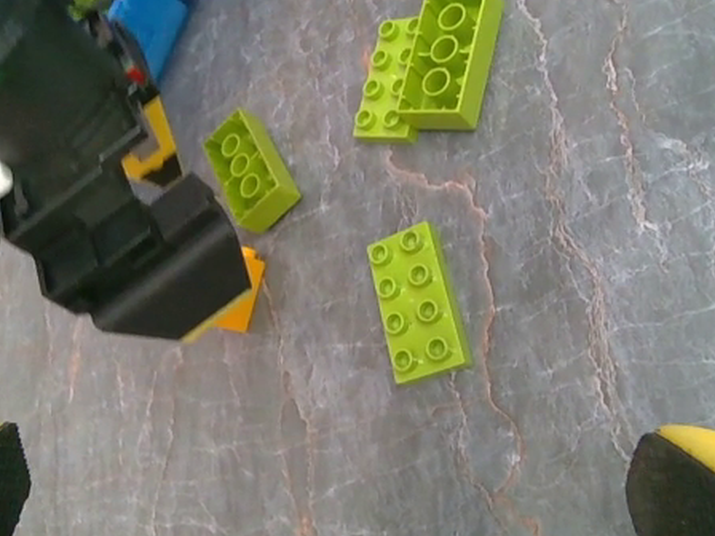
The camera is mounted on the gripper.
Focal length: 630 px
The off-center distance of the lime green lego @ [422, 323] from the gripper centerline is 3.8 centimetres right.
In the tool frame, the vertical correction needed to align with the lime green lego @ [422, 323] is 7.9 centimetres down.
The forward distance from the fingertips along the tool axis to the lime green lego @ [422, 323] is 14.6 centimetres.
